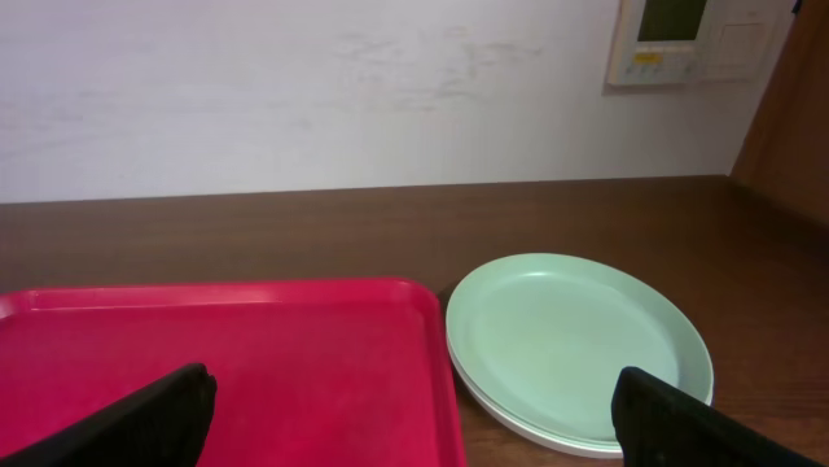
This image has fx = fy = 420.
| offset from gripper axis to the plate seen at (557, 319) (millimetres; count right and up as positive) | [123, -144] |
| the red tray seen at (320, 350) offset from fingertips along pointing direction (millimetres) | 193 |
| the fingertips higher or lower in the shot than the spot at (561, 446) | higher |
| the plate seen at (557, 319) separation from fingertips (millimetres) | 291 |
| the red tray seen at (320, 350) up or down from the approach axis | down |
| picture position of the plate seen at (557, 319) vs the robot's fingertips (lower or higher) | higher |
